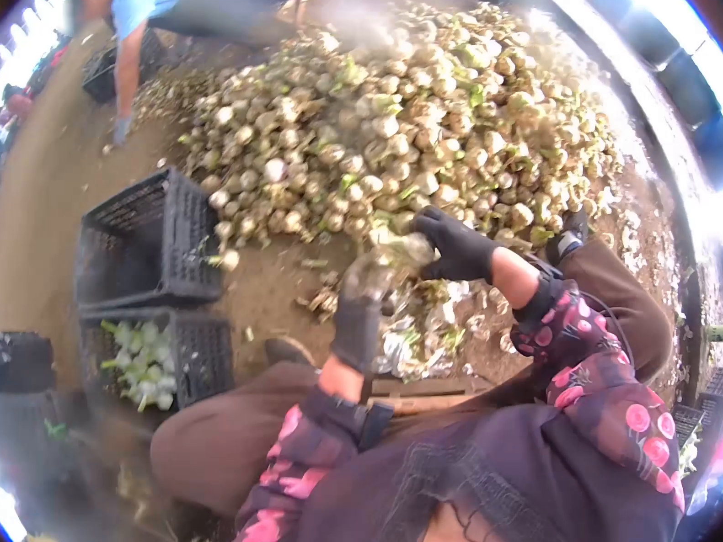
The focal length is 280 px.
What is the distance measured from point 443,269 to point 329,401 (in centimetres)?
22.0

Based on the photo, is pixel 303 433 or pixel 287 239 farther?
pixel 287 239

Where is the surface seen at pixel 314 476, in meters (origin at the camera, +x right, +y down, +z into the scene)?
(-0.051, 0.228, 0.249)

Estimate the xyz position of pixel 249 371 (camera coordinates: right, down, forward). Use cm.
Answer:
(-29.6, 26.5, 67.1)

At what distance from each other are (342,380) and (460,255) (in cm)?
21.4

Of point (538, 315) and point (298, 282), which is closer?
point (538, 315)

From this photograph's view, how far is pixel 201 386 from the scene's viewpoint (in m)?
0.530

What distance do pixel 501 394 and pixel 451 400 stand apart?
14.4 centimetres

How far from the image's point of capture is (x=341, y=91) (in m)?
0.561

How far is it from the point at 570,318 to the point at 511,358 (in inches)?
16.79

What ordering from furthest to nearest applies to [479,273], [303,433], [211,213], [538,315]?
1. [211,213]
2. [479,273]
3. [538,315]
4. [303,433]

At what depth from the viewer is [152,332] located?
64.1 cm

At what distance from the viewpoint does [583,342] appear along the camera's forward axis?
0.846 ft

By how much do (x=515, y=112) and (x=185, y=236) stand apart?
0.846m

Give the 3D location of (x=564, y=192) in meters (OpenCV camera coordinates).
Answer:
(0.561, -0.221, 0.609)

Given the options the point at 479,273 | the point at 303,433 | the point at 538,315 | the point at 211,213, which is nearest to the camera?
the point at 303,433

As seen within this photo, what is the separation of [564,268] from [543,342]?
0.359 meters

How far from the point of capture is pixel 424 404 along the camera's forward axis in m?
0.481

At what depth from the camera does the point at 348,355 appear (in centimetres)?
32.2

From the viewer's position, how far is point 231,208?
2.235ft

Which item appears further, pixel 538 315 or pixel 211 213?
pixel 211 213

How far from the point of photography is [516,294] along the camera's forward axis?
12.80 inches

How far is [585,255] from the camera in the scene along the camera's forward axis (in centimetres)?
47.0
